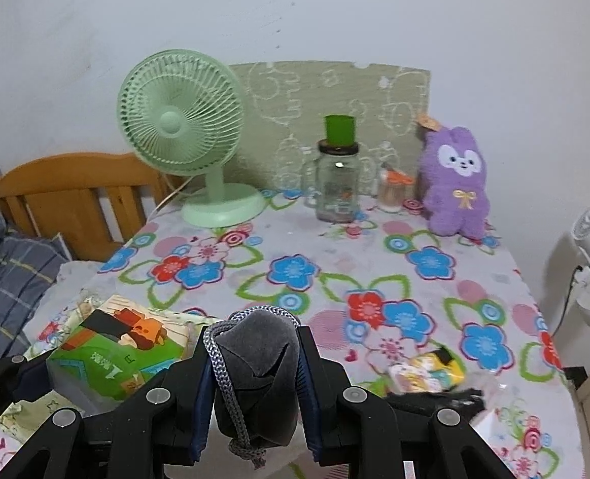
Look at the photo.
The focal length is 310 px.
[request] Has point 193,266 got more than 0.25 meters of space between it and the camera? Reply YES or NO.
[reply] YES
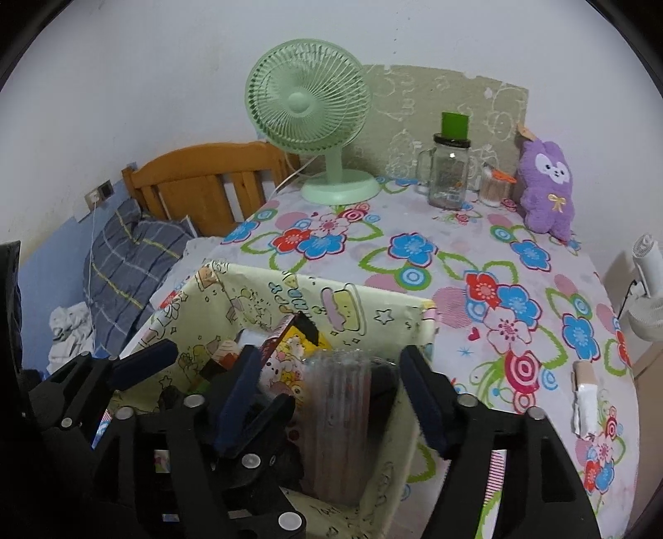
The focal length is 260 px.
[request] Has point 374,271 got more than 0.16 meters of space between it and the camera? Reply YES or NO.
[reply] YES
